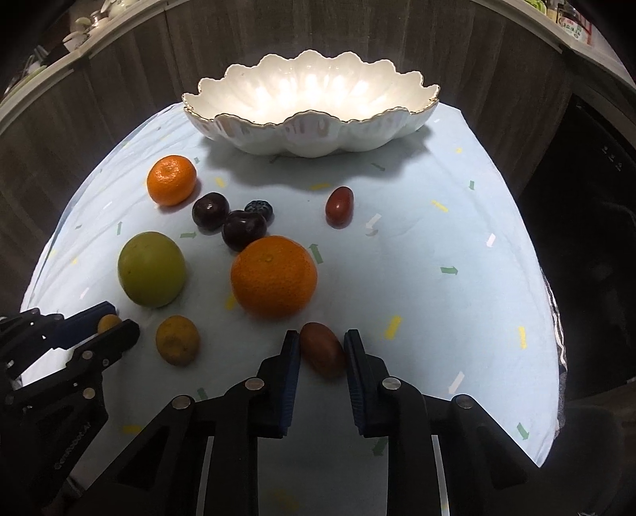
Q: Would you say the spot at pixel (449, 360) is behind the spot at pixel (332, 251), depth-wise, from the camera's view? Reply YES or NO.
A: NO
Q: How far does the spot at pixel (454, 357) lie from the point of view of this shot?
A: About 119 millimetres
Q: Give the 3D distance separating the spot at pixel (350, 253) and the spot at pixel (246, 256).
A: About 68 millimetres
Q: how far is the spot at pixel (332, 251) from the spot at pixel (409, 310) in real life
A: About 61 millimetres
